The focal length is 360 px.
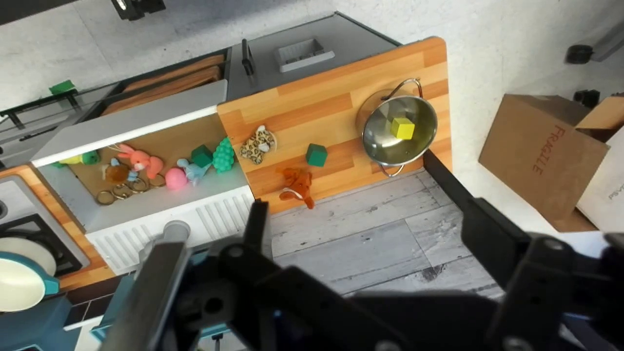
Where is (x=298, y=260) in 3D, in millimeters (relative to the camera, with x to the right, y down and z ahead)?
(-23, 146, 616)

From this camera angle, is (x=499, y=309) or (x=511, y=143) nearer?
(x=499, y=309)

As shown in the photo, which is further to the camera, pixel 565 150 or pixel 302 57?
pixel 565 150

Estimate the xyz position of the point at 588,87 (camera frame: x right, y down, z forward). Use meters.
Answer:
(1.033, -0.331, 1.338)

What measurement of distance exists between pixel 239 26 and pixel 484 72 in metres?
0.842

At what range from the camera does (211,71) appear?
790 millimetres

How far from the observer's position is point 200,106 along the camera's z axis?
607mm

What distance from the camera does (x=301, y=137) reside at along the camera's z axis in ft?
2.057

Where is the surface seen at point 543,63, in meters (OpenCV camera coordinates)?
(0.819, -0.399, 1.263)

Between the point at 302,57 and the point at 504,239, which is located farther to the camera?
the point at 302,57

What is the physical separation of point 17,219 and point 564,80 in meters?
1.645

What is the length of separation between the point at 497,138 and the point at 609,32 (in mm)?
494

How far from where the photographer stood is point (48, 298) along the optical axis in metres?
0.681

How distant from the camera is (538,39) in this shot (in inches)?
47.84

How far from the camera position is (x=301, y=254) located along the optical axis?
62.6 cm

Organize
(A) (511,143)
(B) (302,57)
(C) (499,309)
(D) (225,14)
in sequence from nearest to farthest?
1. (C) (499,309)
2. (B) (302,57)
3. (D) (225,14)
4. (A) (511,143)

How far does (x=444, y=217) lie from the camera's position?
60.7 cm

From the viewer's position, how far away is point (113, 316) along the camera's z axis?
57.2cm

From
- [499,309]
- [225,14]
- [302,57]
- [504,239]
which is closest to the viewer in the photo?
[499,309]

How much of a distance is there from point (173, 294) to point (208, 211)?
0.615 metres

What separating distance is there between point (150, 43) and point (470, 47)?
1004mm

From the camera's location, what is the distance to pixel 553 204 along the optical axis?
114.0cm

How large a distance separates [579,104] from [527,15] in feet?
1.235
